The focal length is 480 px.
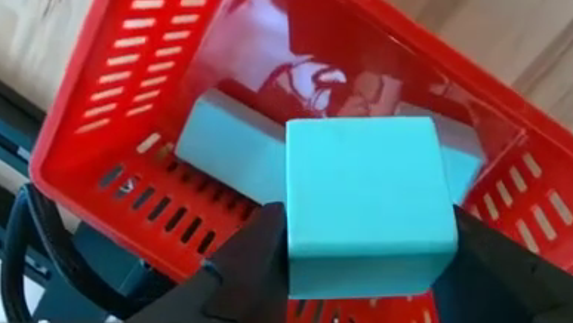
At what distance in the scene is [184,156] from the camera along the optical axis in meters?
0.193

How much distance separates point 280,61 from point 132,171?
0.232 ft

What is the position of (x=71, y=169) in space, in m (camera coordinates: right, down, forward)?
(-0.075, 0.003, 0.173)

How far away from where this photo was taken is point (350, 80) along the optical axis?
0.591ft

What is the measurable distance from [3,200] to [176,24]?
0.472ft

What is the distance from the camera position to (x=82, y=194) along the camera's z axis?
170 millimetres

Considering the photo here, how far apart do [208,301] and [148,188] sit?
0.425ft

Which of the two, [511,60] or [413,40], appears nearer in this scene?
[413,40]

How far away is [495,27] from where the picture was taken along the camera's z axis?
6.35 inches

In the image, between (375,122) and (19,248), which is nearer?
(375,122)

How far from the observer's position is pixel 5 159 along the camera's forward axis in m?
0.224

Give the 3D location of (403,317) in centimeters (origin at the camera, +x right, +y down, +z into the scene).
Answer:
(4.6, 6.1, 18.7)

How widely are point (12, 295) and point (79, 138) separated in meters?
0.094

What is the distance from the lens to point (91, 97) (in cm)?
15.6

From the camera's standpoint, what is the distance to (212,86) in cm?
19.5

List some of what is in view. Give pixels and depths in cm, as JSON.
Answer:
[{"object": "teal cube", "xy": [366, 206], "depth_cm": 8.9}, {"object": "red bin", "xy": [133, 65], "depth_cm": 16.5}]

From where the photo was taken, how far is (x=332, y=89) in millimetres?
183

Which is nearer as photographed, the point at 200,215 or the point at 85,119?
the point at 85,119
